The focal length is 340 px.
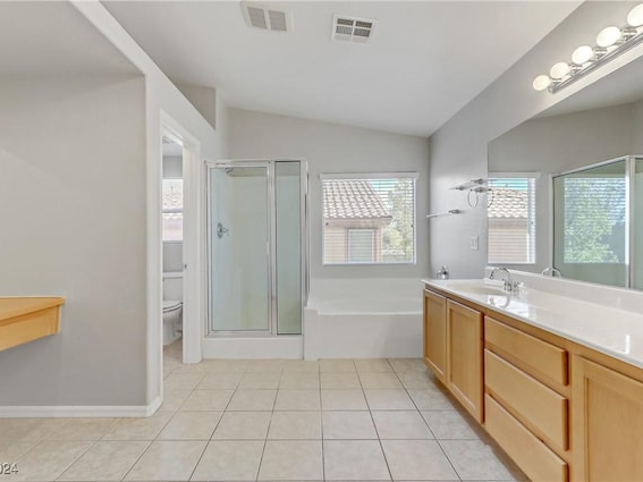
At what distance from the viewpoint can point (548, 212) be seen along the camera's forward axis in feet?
7.05

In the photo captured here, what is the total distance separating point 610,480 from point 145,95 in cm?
291

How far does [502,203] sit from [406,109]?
1535 millimetres

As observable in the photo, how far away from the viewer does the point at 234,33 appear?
260 cm

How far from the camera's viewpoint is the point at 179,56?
3.03m

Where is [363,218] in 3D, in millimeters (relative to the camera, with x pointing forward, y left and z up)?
(4365, -538, 292)

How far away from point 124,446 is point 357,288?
9.65 feet

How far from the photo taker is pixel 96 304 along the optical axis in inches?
86.4

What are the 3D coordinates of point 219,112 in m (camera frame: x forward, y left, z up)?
(3.84, 1.17, 1.46)

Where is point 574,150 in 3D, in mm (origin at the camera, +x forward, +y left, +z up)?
(1946, -1439, 517)

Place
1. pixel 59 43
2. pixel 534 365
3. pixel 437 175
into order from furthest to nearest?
pixel 437 175
pixel 59 43
pixel 534 365

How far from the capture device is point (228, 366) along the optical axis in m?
3.08

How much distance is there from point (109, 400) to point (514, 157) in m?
3.26

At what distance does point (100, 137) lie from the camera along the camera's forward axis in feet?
7.19

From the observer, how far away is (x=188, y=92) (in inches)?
145

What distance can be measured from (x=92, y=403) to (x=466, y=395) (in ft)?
7.78

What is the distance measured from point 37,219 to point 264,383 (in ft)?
6.45

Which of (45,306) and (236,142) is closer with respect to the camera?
(45,306)

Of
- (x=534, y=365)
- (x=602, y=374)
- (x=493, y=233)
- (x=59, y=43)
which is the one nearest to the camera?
(x=602, y=374)

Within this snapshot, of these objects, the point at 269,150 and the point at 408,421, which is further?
the point at 269,150

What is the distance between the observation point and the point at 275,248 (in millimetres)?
3479

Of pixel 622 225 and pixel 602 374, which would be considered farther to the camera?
pixel 622 225

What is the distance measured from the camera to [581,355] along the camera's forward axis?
1213 millimetres
